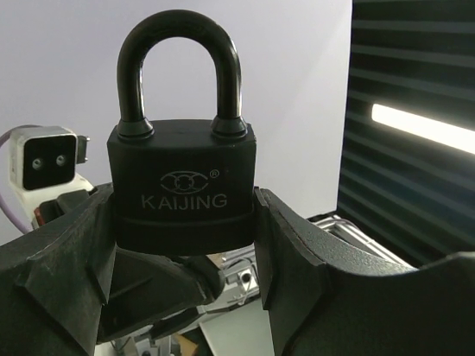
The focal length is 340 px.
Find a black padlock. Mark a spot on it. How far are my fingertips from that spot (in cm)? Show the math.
Where the fingertips would meet: pixel (186, 195), depth ≈ 14.9 cm
Black padlock: pixel (184, 172), depth ≈ 11.8 cm
Forward = object depth - fingertip depth = 11.8 - 14.9 = -3.1 cm
Right of the fingertips ≈ 0.1 cm
Down from the fingertips ≈ -1.2 cm
Straight-line distance = √(forward² + right² + down²) = √((-3.1)² + 0.1² + (-1.2)²) = 3.3 cm
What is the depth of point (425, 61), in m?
1.759
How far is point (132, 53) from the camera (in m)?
0.108
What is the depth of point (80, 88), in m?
0.638
